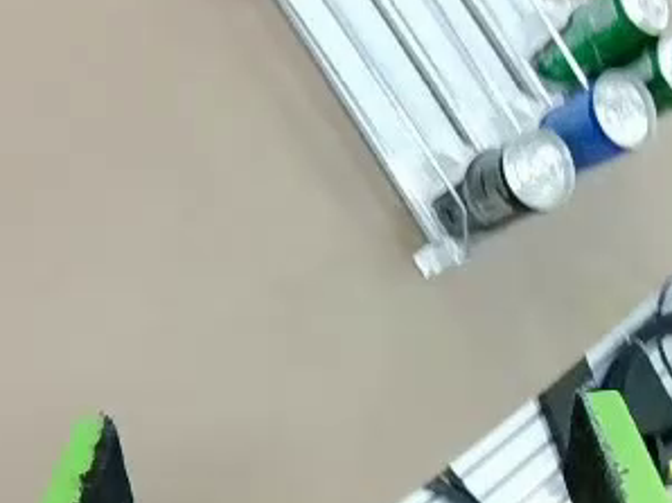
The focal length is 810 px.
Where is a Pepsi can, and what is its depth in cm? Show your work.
Location: (609, 120)
Edges: (584, 91), (623, 149)
Apparent span = sqrt((623 - 584)^2 + (149 - 91)^2) = 70 px
Physical span ≈ 4.6 cm
Distance from the camera = focal length * physical span / apparent span = 810 * 4.6 / 70 = 53.2 cm
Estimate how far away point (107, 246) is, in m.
0.548
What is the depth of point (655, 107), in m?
0.518
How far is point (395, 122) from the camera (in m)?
0.614
